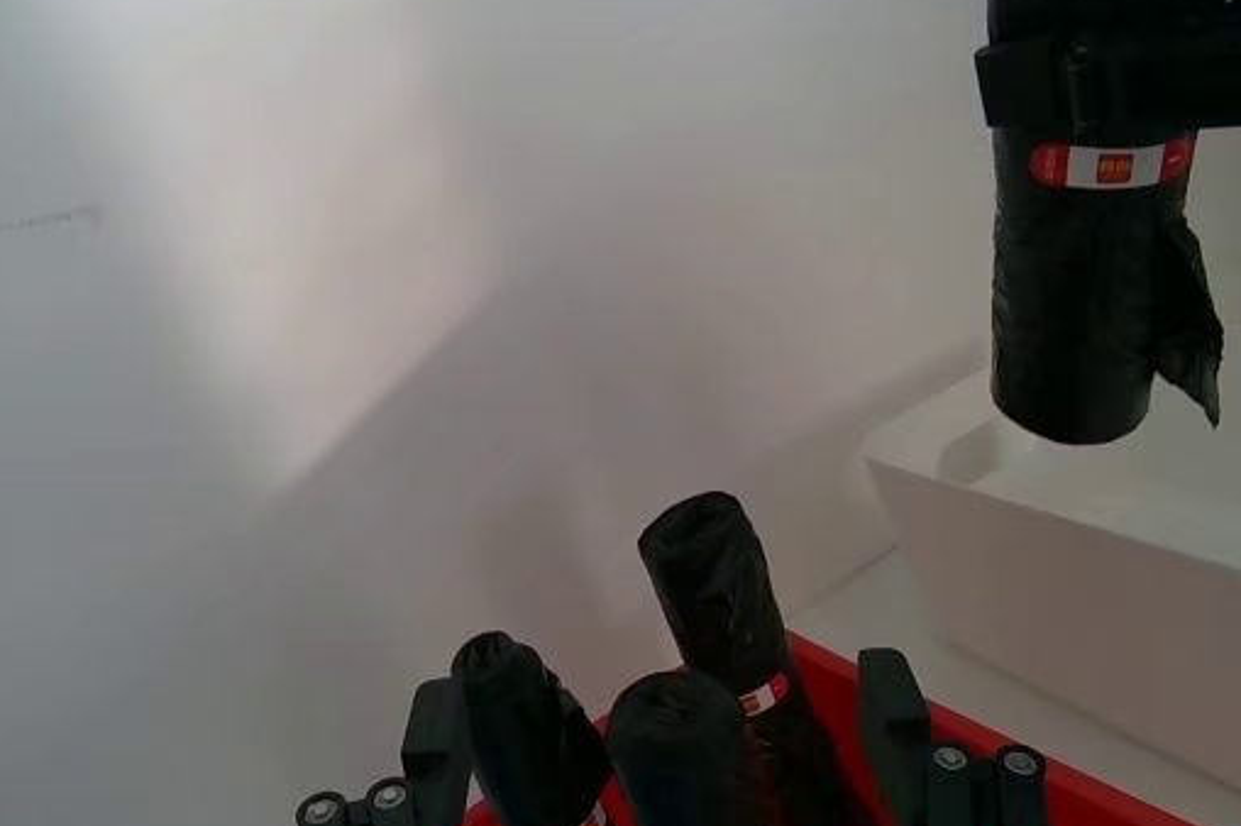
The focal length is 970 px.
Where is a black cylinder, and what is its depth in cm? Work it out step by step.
Pixel: (685, 753)
Edge pixels: (635, 813), (763, 766)
Size in pixels = √((763 − 635)² + (813 − 766)²) = 136 px
True size ≈ 3.7 cm
Depth = focal length × true size ÷ size in pixels = 970 × 3.7 ÷ 136 = 26.4 cm
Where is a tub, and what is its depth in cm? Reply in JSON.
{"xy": [1190, 577], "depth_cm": 34.0}
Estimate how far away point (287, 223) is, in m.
0.44
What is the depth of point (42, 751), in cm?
41.7
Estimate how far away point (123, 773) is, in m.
0.43
